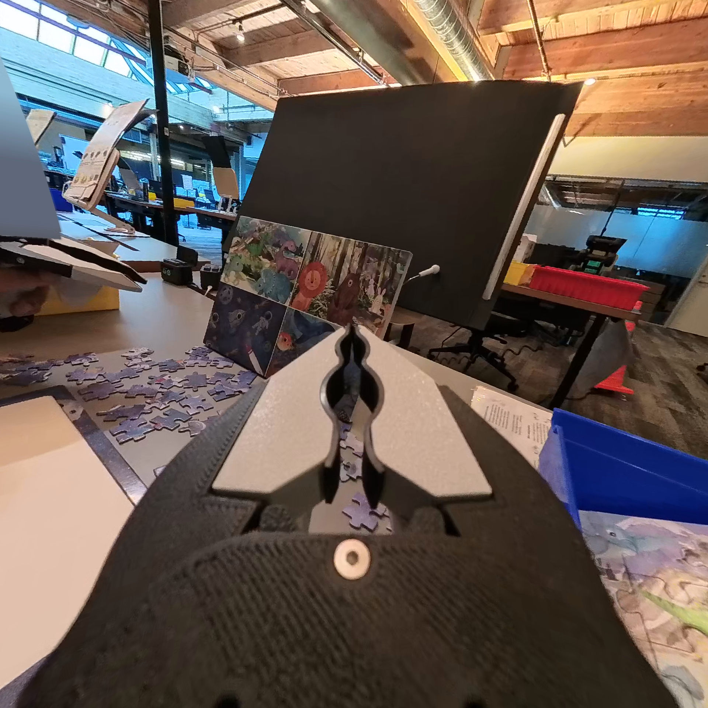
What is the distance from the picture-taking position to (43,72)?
4.45 meters

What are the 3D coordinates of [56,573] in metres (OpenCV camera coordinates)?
(-0.189, 0.140, 0.189)

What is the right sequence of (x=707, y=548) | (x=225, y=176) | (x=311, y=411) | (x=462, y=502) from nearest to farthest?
(x=462, y=502) < (x=311, y=411) < (x=707, y=548) < (x=225, y=176)

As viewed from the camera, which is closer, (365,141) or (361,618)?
(361,618)

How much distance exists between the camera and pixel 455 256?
1.167ft

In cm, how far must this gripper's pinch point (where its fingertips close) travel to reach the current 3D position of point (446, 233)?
27.2

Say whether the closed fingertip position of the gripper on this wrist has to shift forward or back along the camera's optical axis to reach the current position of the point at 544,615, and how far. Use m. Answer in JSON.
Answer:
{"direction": "back", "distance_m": 0.109}

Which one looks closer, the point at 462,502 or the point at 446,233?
the point at 462,502

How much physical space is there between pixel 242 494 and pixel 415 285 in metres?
0.35

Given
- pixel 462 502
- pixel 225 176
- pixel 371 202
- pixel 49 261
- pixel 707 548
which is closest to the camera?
pixel 462 502

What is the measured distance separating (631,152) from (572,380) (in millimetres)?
5269

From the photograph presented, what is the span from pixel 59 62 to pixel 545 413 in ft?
25.41

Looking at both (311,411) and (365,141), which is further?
(365,141)

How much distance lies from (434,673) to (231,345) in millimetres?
481

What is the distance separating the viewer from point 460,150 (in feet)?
1.19

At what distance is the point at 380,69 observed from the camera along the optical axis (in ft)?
15.33

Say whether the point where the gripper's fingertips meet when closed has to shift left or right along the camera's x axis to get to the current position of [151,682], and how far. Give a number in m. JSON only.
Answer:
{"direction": "left", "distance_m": 0.026}

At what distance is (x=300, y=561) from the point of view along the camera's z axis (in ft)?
0.16

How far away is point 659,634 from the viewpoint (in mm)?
179

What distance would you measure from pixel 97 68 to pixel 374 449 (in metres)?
7.83

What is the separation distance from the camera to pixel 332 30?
378.7cm

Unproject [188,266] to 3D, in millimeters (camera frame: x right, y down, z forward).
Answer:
(-436, -232, 786)

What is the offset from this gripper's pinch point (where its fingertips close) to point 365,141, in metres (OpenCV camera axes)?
(0.016, -0.290, 0.273)

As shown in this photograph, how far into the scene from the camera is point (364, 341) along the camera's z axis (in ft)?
0.39

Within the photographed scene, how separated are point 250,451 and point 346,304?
322 millimetres

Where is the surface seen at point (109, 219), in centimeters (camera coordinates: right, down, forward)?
(-95.2, -52.5, 115.6)

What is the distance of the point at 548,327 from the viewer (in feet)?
12.41
